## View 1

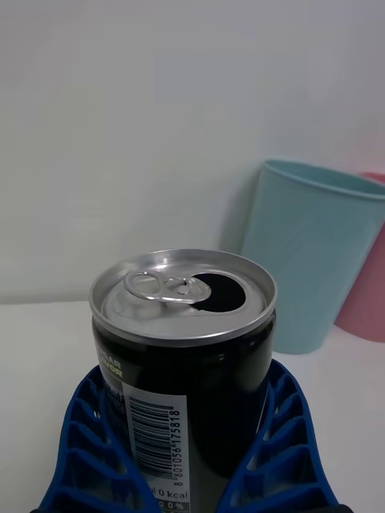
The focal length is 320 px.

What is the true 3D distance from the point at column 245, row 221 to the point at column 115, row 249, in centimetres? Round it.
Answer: Roughly 19 centimetres
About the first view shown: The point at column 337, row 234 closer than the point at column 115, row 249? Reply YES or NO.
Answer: YES
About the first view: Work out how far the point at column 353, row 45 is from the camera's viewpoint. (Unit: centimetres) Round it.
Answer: Roughly 40 centimetres
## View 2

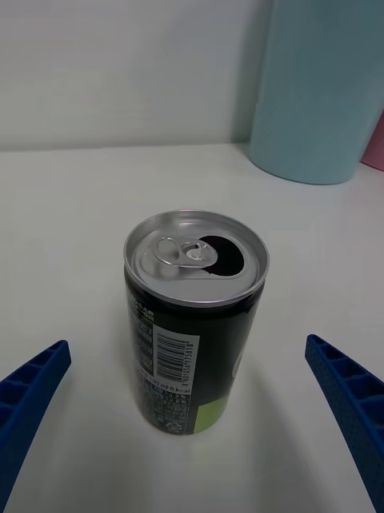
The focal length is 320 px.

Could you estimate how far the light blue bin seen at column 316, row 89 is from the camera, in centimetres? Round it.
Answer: Roughly 33 centimetres
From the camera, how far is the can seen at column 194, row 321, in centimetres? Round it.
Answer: Roughly 10 centimetres
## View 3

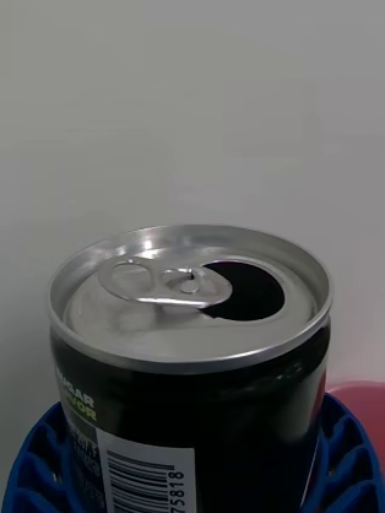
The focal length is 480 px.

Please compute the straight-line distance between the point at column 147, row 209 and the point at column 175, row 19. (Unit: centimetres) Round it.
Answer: Roughly 6 centimetres
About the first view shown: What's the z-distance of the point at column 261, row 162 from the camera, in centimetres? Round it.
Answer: Roughly 44 centimetres
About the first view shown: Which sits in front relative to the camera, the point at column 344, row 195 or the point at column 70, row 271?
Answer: The point at column 344, row 195
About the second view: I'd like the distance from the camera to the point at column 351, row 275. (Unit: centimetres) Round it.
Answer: Roughly 26 centimetres
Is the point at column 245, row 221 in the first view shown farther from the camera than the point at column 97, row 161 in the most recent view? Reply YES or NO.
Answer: YES
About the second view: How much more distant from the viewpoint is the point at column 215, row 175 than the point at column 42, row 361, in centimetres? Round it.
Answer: Roughly 26 centimetres
